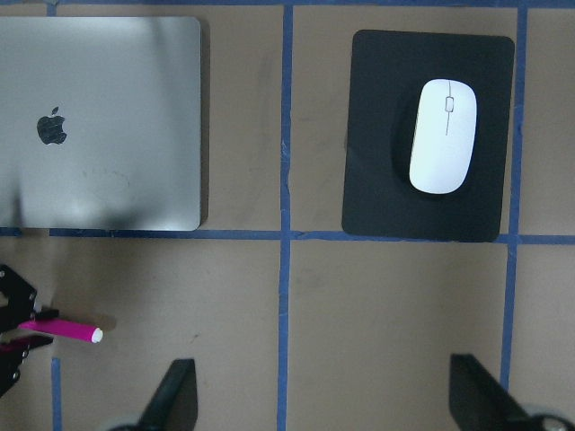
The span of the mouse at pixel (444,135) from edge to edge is 5.9 cm.
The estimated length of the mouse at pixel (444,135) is 11.2 cm.
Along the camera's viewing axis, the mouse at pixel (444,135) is 40.6 cm out.
